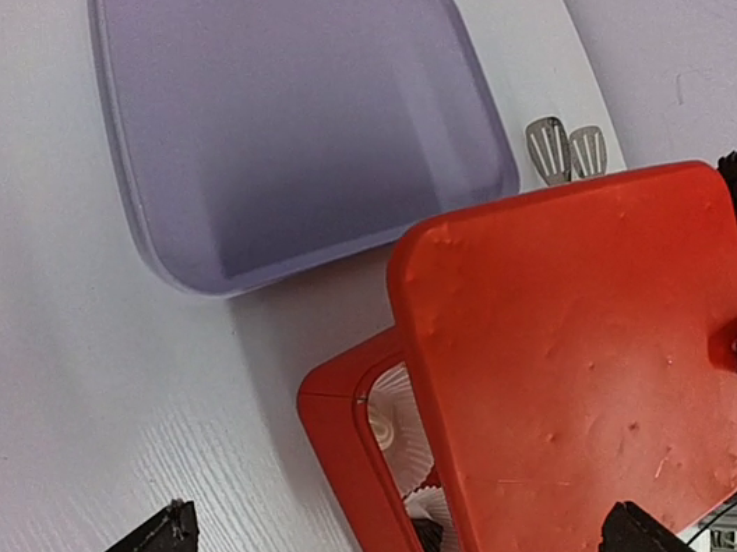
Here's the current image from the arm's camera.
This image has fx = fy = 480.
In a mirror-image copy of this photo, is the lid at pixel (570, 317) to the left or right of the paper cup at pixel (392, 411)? left
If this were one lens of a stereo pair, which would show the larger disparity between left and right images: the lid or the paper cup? the lid
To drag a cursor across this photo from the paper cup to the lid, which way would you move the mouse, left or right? right
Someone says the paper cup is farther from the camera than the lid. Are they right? yes
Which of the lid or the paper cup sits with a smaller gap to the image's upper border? the lid
